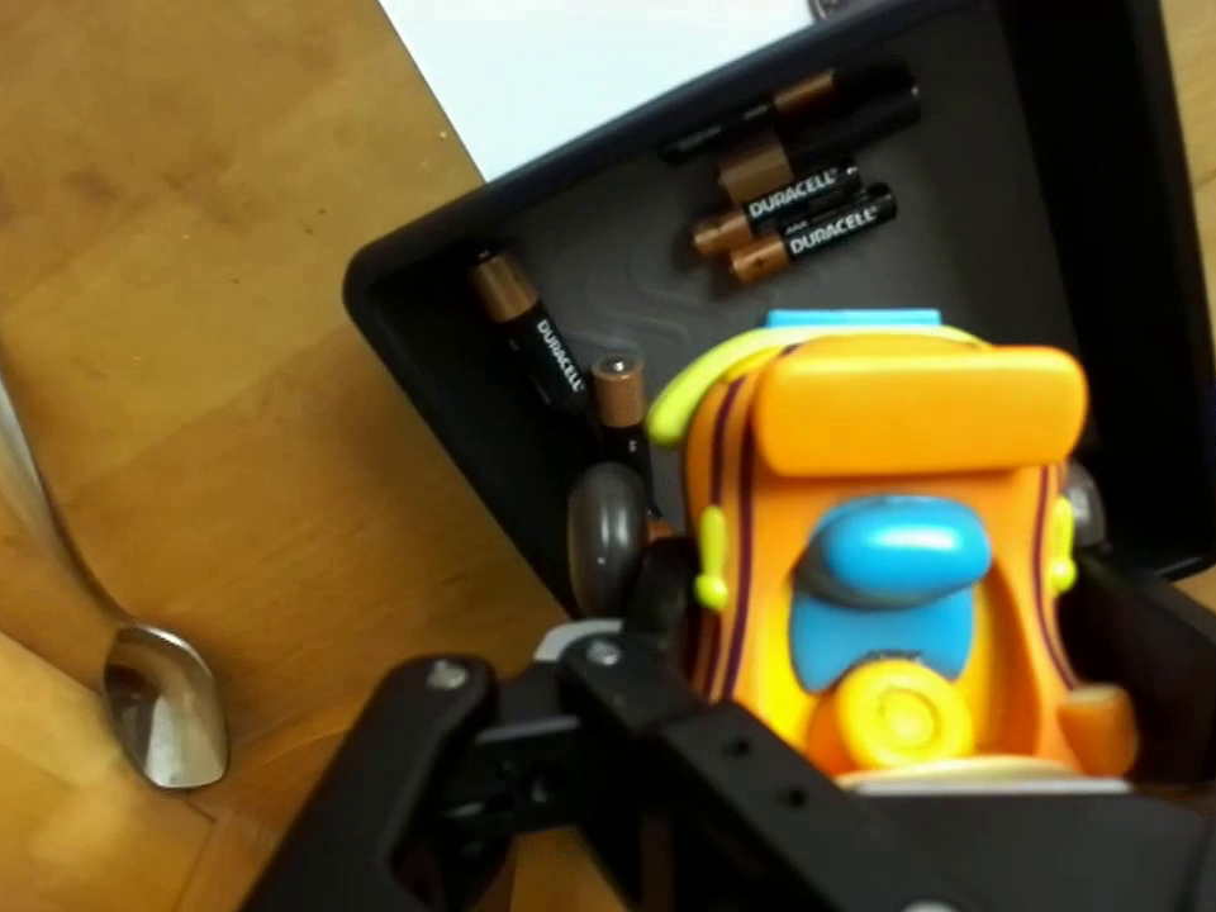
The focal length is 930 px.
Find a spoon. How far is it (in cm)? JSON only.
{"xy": [158, 688], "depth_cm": 30.9}
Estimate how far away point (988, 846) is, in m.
0.088
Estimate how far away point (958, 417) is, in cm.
13.1
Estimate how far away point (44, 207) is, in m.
0.229
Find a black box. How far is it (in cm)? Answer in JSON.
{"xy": [1038, 242], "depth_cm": 24.9}
